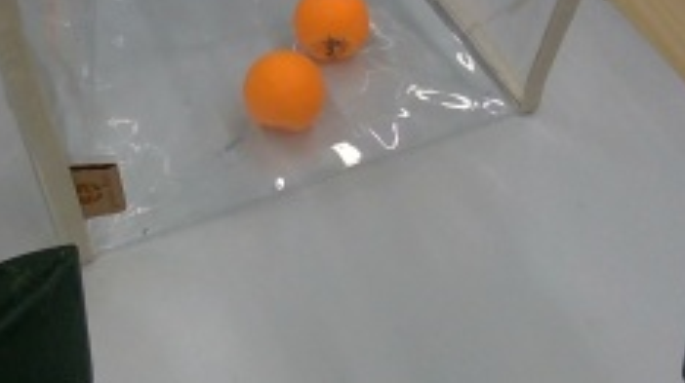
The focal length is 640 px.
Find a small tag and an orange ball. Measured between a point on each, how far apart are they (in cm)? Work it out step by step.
Small tag: pixel (98, 182), depth ≈ 24.9 cm
Orange ball: pixel (332, 10), depth ≈ 33.0 cm
Offset across the image ≈ 13.3 cm
Depth offset = 33.0 - 24.9 = 8.1 cm
Straight-line distance = sqrt(offset across the image^2 + depth offset^2) = sqrt(13.3^2 + 8.1^2) = 15.6 cm
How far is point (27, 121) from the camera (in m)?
0.21
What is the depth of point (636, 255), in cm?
30.8
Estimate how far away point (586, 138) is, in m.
0.34
